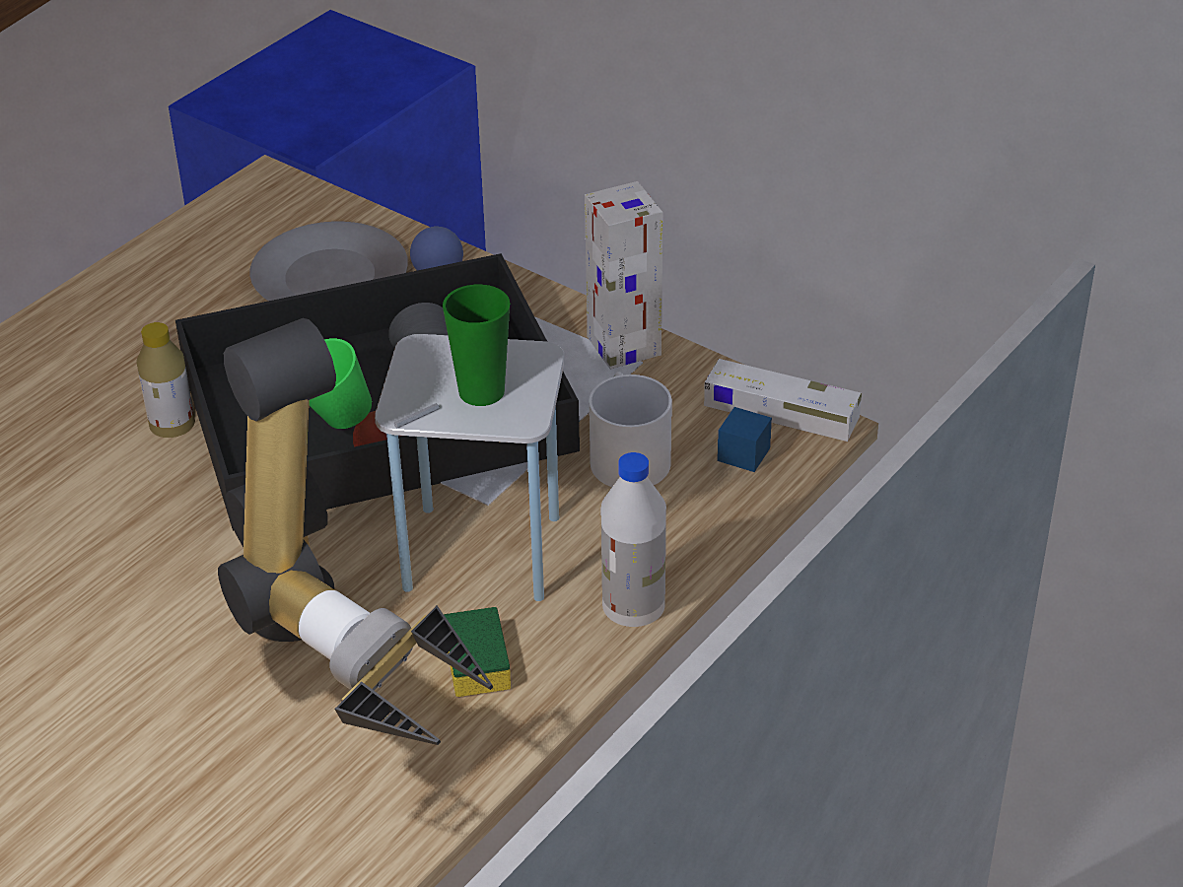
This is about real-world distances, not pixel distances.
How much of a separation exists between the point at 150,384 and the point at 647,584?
0.636 meters

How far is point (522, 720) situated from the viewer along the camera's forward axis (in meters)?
2.078

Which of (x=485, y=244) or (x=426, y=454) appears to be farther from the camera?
(x=485, y=244)

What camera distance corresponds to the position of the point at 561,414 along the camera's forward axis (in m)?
2.343

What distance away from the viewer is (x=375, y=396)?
8.080 ft

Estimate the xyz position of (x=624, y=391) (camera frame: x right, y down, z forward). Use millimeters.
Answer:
(37, -58, 2357)

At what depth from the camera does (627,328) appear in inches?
97.16

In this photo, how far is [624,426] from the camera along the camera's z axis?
2277 mm

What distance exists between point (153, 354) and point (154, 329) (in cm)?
2.8

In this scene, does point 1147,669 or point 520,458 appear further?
point 1147,669

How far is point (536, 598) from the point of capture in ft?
7.228

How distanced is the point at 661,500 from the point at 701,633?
1.230 meters

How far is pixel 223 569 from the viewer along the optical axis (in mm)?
1975

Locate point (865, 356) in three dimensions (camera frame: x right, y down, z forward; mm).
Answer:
(500, -159, 3832)

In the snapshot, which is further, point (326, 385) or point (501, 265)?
point (501, 265)

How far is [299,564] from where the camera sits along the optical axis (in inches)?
77.72

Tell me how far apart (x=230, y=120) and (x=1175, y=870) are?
197.1 centimetres
